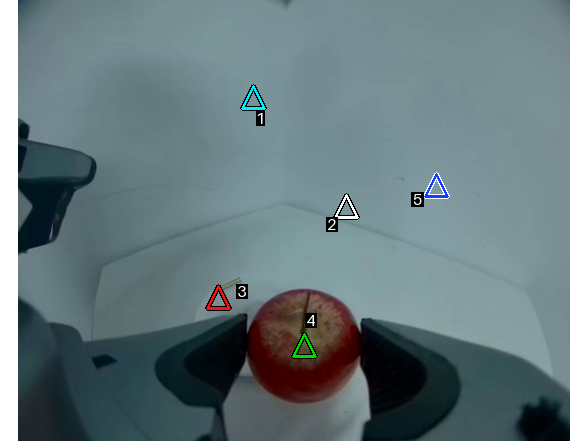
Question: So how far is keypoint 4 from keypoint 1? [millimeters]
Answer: 608 mm.

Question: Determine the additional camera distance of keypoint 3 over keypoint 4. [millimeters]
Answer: 150 mm.

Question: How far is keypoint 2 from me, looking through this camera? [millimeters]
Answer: 464 mm.

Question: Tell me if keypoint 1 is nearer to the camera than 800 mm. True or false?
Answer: True.

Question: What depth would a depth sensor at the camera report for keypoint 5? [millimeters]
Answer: 284 mm.

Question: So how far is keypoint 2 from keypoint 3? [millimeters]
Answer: 391 mm.

